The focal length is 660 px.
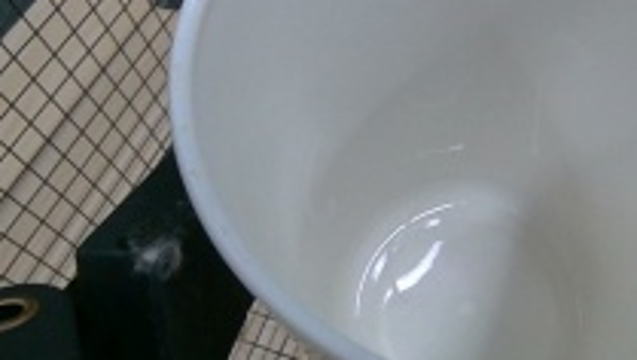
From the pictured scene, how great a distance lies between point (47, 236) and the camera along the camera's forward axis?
0.360 meters

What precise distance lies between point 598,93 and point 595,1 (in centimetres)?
1.6

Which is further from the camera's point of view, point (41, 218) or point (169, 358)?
point (41, 218)

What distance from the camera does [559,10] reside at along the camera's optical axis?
0.084m

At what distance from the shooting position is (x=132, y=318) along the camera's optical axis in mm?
70

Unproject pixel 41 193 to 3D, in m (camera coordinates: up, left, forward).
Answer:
(-0.006, 0.140, 0.373)

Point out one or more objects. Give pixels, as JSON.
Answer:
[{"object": "cup", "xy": [519, 105]}]

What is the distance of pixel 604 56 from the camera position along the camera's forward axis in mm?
85

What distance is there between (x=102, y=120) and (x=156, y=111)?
1.19 inches

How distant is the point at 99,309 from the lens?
70mm

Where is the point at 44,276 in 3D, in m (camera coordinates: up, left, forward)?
(-0.045, 0.128, 0.349)

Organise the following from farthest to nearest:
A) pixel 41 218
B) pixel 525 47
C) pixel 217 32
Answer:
pixel 41 218
pixel 525 47
pixel 217 32

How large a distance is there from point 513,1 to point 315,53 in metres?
0.028

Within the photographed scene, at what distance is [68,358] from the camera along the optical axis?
6.2 centimetres

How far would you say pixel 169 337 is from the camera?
0.231 ft

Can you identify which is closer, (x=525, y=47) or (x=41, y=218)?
(x=525, y=47)

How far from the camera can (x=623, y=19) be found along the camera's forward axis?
78mm

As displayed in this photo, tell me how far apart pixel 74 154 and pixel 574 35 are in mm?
337
